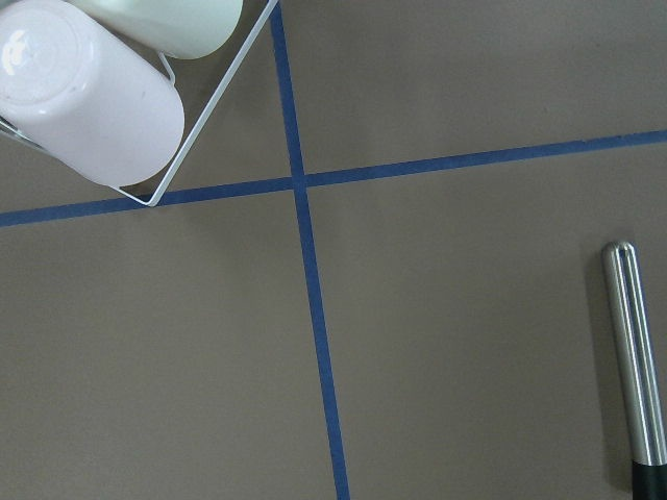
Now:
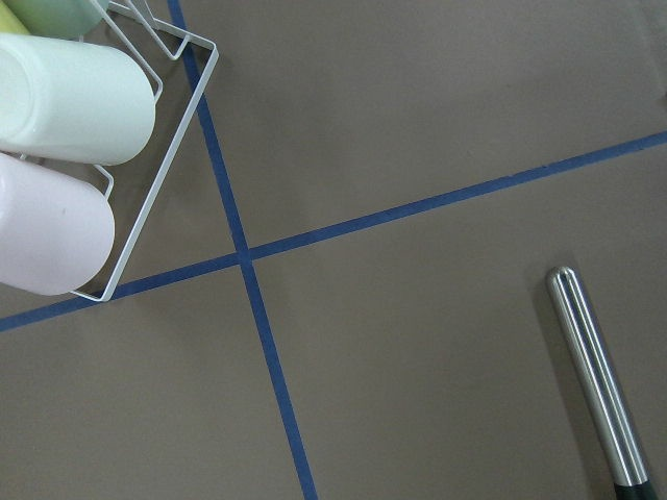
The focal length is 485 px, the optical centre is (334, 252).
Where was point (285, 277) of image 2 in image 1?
[338, 210]
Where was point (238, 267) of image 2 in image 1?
[291, 192]
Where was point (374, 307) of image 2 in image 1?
[424, 254]
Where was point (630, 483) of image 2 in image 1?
[649, 462]
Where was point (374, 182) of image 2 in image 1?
[444, 125]
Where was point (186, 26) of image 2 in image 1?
out of view
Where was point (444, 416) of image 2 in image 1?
[477, 372]
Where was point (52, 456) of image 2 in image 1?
[80, 355]
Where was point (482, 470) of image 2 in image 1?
[505, 429]
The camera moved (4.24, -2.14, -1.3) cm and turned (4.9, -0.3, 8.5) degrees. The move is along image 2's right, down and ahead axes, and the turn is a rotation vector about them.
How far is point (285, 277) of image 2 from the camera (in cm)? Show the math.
In image 1: (338, 210)
Lens distortion: small
With the camera's turn undone = (338, 210) rotated by (-4.9, 0.3, -8.5) degrees = (337, 251)
Shift in x = 337 - 285 = 52 px
Pixels from centre = 337 - 334 = 3 px
Depth = (focal length × move right - pixels from centre × move ahead) / shift = (485 × 4.24 - 3 × (-1.3)) / 52 = (2056.4 - (-3.9)) / 52 = 2060.3 / 52 = 39.6 cm
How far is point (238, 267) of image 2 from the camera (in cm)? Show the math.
In image 1: (291, 192)
Lens distortion: small
With the camera's turn undone = (291, 192) rotated by (-4.9, 0.3, -8.5) degrees = (289, 240)
Shift in x = 289 - 238 = 51 px
Pixels from centre = 289 - 334 = -45 px
Depth = (focal length × move right - pixels from centre × move ahead) / shift = (485 × 4.24 - (-45) × (-1.3)) / 51 = (2056.4 - 58.5) / 51 = 1997.9 / 51 = 39.2 cm
